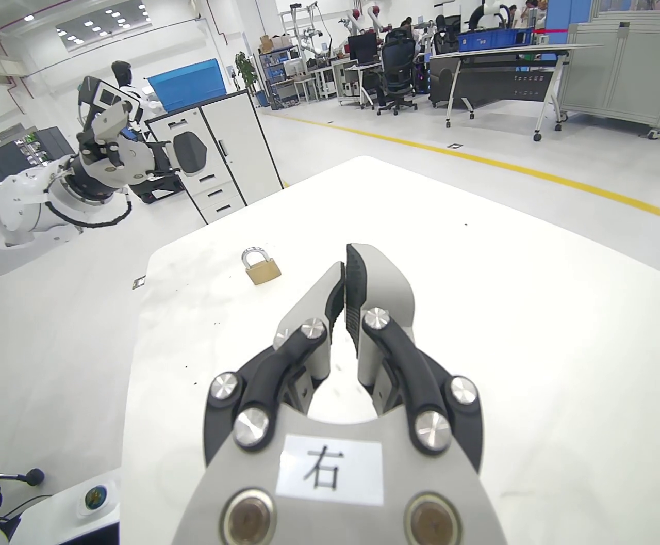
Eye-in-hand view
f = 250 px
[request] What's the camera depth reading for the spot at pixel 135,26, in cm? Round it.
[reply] 385 centimeters
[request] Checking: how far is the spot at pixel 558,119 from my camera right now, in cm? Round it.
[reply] 206 centimeters
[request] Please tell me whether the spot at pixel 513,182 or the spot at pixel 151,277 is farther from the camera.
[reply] the spot at pixel 513,182
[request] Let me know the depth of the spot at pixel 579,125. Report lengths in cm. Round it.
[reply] 212 centimeters
